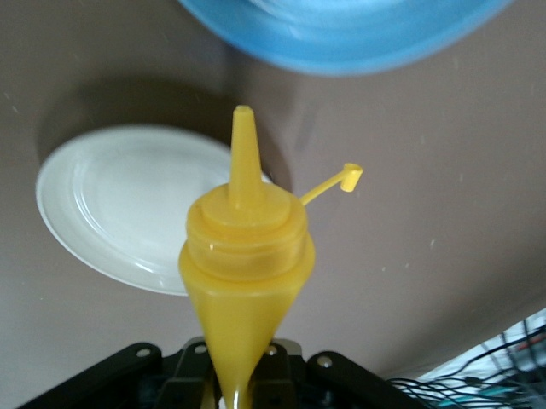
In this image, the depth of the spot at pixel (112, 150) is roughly 23.2 centimetres.
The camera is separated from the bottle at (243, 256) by 9.1 centimetres.
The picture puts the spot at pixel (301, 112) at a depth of 22.1 centimetres.
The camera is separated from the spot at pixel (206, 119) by 22.3 centimetres.
